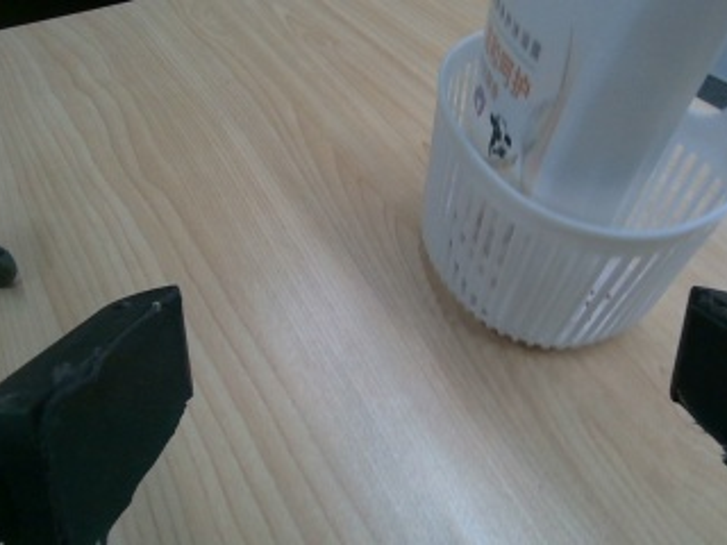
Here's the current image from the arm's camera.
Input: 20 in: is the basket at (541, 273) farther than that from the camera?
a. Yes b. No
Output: b
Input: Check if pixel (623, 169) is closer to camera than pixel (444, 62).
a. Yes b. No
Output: a
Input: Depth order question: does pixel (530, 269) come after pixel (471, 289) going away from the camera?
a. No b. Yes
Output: a
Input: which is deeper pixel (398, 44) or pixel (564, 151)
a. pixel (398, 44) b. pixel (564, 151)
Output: a
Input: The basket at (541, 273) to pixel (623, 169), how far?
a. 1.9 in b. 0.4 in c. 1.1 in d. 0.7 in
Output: a
